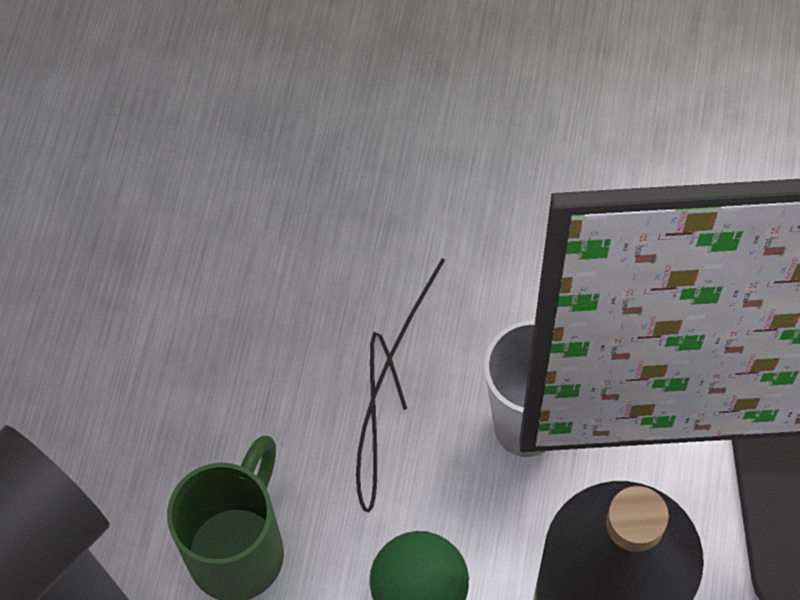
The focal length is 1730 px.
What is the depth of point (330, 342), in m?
1.261
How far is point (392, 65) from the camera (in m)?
1.356
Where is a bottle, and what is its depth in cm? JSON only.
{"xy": [620, 547], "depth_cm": 89.2}
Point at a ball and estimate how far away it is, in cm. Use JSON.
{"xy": [419, 569], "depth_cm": 112.2}
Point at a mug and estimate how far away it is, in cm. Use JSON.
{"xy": [229, 525], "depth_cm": 120.2}
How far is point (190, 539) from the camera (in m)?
1.189
